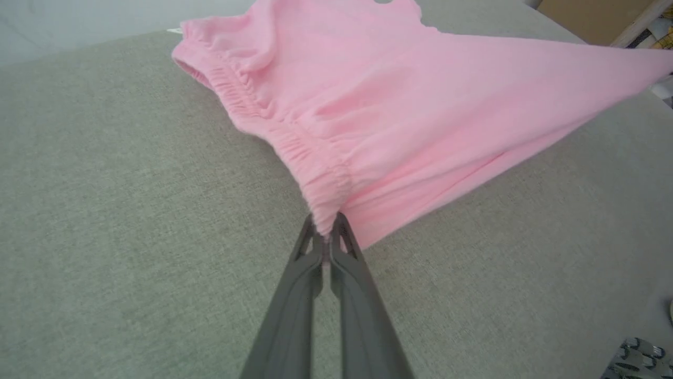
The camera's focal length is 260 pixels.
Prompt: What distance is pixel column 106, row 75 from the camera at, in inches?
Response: around 8.6 in

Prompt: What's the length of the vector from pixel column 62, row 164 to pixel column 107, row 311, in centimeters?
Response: around 10.8 cm

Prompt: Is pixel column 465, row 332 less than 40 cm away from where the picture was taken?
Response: yes

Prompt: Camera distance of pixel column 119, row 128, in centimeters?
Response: around 18.4 cm

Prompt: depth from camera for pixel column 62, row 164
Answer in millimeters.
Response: around 165 mm

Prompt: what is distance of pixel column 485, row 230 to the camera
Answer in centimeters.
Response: around 18.6 cm

